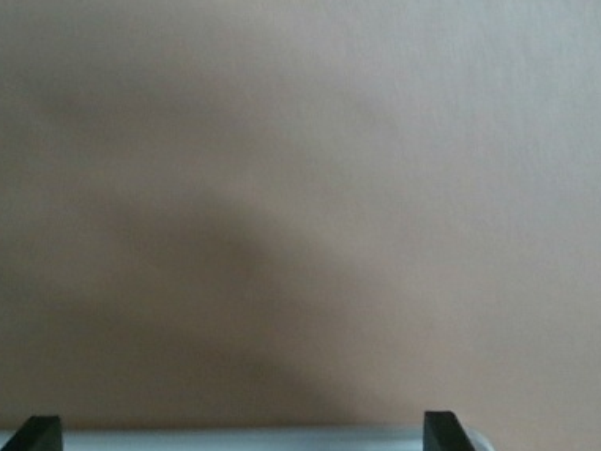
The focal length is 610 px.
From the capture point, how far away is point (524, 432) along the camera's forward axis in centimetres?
27.8

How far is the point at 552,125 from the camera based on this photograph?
230 mm

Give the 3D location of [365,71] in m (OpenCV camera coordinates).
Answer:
(0.024, -0.057, 0.224)

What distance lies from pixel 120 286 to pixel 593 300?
19.6 centimetres

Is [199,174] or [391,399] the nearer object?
[199,174]

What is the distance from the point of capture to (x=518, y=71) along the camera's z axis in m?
0.223

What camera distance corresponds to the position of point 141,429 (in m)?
0.279

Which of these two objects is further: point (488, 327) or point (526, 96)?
point (488, 327)

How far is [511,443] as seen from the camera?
11.02 inches

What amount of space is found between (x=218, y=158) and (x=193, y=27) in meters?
0.050

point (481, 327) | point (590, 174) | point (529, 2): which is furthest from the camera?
point (481, 327)

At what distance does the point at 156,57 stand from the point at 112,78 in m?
0.019

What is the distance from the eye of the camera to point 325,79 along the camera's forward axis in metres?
0.225

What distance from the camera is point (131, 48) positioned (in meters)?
0.221

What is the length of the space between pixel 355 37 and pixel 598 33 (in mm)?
87

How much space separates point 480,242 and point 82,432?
19.3cm

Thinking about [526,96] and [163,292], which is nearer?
[526,96]

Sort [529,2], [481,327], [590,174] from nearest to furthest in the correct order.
[529,2], [590,174], [481,327]

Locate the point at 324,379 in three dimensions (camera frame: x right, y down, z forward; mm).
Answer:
(10, 67, 270)

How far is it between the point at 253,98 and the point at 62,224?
0.094 metres

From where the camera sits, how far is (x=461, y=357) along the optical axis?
26.5 centimetres

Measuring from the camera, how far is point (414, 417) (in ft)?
0.904

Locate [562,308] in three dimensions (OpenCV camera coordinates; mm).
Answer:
(108, 34, 256)
